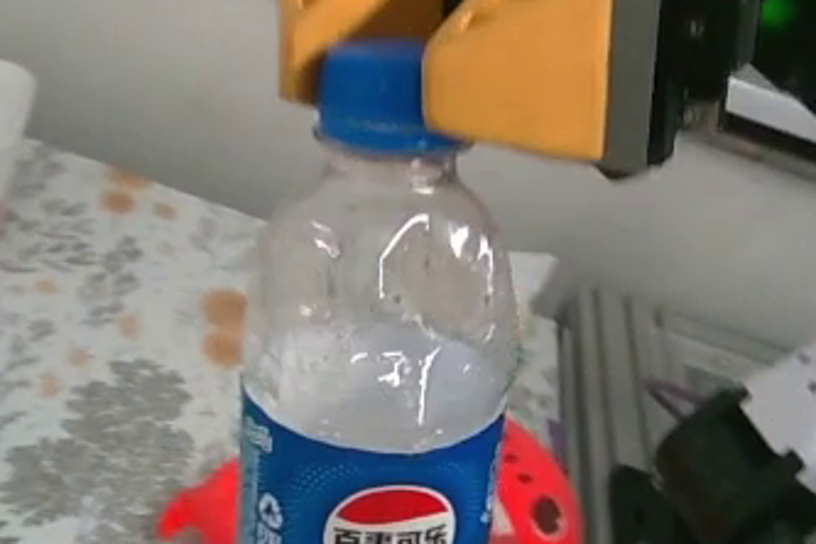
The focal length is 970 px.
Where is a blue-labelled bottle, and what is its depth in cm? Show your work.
Position in the image: (381, 309)
Endpoints: (243, 377), (506, 399)
Size in the image = √((506 − 243)² + (399 − 377)²) = 264 px
True size ≈ 5.4 cm
Depth = focal length × true size ÷ size in the image = 970 × 5.4 ÷ 264 = 19.8 cm
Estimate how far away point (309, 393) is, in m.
0.185
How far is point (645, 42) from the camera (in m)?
0.202
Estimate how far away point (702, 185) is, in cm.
86.8
